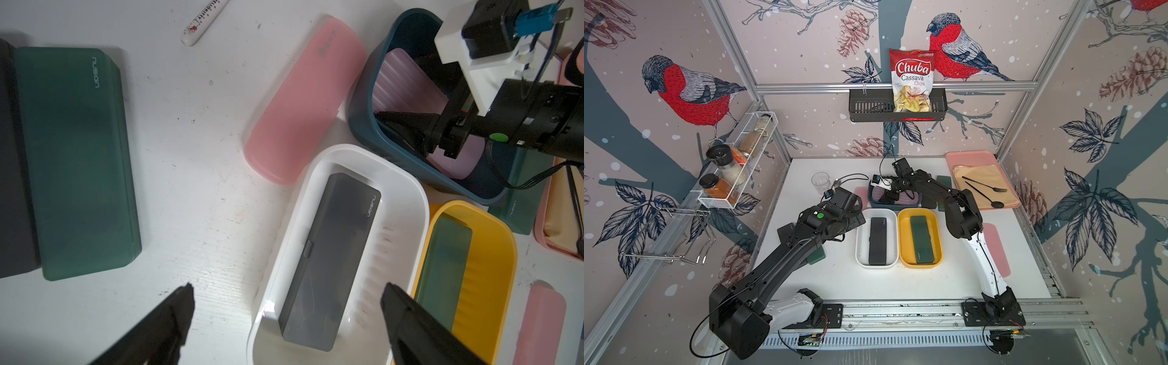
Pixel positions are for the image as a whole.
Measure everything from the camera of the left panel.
Measured across, the black case at (331, 262) comes to 73mm.
From the white pen at (202, 21) to the black case at (331, 262) it is 302mm.
